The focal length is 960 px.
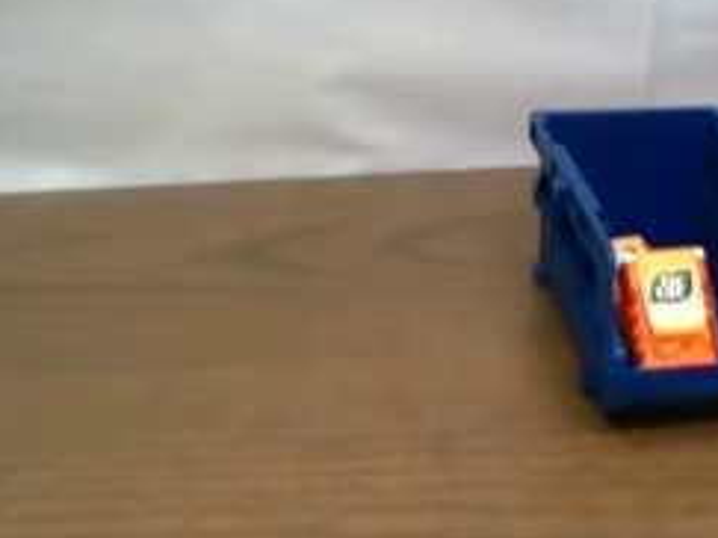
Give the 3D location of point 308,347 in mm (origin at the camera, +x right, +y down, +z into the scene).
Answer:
(-22, 37, 451)

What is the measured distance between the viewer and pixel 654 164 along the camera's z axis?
48.4cm

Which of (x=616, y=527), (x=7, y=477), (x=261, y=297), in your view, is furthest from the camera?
(x=261, y=297)

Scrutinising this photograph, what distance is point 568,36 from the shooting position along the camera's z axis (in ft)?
1.910

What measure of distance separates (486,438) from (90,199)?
331mm

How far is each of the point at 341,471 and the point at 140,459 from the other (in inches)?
3.20

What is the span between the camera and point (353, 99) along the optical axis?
0.598 metres

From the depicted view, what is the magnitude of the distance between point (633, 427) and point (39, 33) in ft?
1.326

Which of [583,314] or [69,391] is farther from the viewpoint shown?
[69,391]

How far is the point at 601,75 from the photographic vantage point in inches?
23.42

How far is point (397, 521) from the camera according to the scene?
1.135 ft

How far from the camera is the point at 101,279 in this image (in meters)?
0.519

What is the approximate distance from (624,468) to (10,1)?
1.404 ft

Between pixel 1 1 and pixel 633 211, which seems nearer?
pixel 633 211

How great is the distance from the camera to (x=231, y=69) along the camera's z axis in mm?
588

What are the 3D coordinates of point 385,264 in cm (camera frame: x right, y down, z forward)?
(1.6, -0.2, 51.9)

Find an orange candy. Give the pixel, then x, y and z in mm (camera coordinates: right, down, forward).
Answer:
[663,300], at (127, 13, 389)

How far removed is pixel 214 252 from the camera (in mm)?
538
